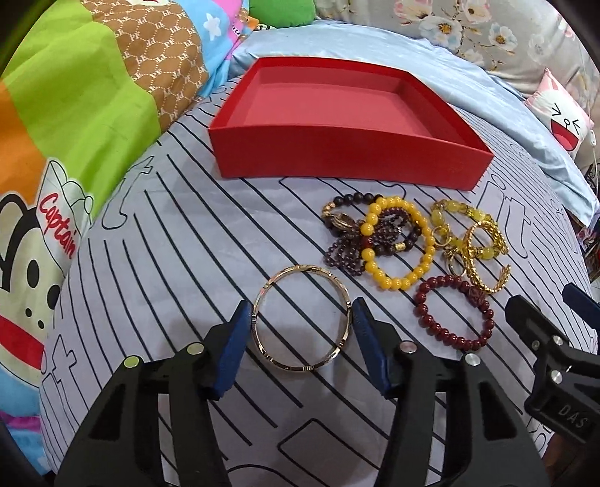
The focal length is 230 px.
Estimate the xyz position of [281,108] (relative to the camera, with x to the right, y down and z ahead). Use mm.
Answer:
(-22, -166, 249)

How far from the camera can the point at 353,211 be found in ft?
0.548

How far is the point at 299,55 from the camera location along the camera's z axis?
1.079 feet

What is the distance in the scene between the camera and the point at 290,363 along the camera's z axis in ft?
0.373

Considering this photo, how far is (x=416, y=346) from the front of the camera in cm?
7.2

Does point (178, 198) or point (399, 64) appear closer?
point (178, 198)

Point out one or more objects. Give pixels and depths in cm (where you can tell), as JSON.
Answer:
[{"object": "bed", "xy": [180, 240], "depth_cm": 15.1}, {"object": "gold bangle", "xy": [302, 317]}]

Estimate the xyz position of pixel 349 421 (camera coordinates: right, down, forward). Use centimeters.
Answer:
(2.7, 9.6, 9.5)

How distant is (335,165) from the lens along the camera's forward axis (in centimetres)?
17.4

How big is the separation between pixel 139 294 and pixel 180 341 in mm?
47

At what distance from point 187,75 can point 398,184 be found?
12.73 inches

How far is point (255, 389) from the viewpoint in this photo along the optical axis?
0.105 metres

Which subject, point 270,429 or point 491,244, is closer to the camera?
point 270,429

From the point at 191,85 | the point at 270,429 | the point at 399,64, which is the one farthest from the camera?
the point at 399,64

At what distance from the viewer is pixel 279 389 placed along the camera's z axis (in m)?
0.106

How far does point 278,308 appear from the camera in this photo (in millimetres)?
131

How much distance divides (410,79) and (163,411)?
0.475 metres

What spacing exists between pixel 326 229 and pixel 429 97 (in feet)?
0.835
